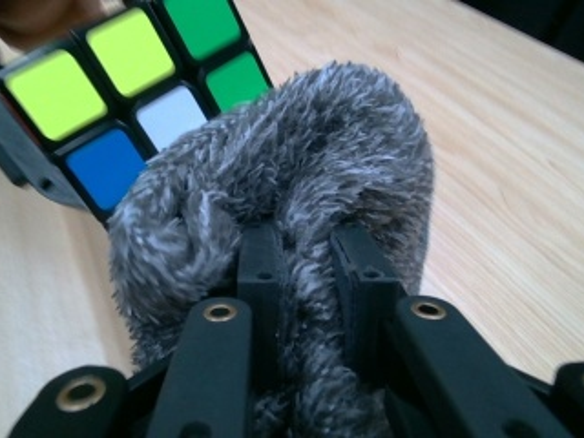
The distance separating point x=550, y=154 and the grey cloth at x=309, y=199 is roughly 12.0 in.
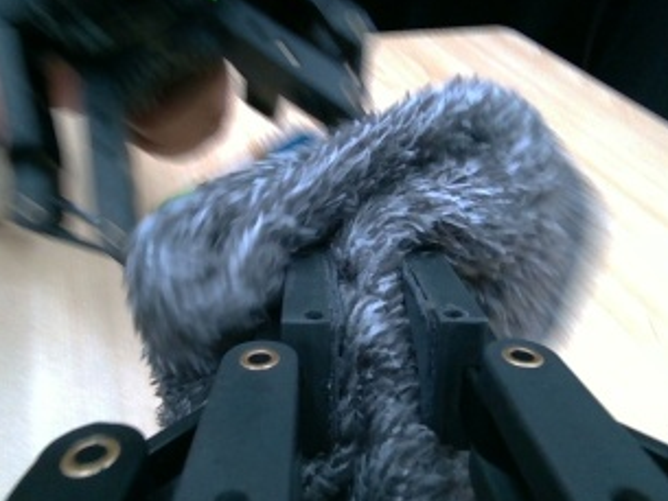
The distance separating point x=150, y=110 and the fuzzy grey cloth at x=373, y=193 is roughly 4.1 in.
